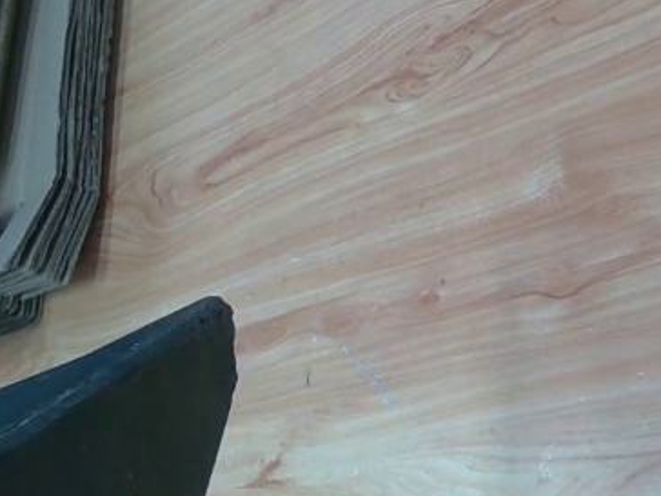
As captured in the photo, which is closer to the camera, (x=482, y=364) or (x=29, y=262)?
(x=482, y=364)

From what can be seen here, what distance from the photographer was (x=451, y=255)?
31.3 cm

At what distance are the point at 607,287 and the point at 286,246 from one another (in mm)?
167

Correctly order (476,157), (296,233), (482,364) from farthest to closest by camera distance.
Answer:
1. (296,233)
2. (476,157)
3. (482,364)

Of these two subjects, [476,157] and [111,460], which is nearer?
[111,460]

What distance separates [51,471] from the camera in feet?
0.317

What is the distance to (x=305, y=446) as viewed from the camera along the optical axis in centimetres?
34.6

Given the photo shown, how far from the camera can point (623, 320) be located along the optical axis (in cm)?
25.6

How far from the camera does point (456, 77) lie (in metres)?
0.330

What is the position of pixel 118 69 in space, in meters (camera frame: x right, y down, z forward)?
(-0.127, -0.111, 0.517)

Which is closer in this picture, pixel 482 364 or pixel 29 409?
pixel 29 409

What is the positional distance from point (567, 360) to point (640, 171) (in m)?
0.072

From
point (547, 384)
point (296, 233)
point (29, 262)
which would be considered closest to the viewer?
point (547, 384)

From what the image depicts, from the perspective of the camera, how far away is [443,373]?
11.95 inches

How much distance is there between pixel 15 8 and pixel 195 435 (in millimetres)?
503

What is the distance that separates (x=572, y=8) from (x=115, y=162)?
301 mm

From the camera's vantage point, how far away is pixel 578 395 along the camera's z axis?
26.2 cm

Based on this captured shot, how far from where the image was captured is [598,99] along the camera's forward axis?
27.9 cm

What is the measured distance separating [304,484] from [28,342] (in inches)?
9.69

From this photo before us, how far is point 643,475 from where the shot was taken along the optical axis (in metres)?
0.241

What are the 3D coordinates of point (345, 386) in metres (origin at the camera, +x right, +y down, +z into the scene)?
(0.008, 0.058, 0.337)

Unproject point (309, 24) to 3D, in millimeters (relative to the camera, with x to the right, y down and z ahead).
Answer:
(-9, -114, 403)

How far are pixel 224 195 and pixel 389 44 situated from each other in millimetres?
120
